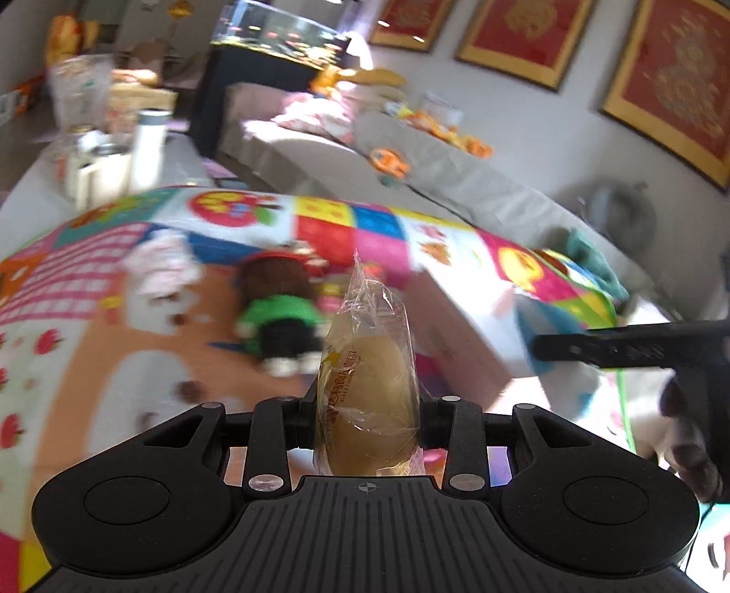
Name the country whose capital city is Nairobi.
Kenya
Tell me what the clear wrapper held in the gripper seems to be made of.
It seems to be made of thin, see-through plastic.
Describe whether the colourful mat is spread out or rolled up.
The mat is spread out flat.
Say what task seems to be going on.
Picking up a wrapped snack
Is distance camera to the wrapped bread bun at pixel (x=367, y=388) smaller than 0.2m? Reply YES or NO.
YES.
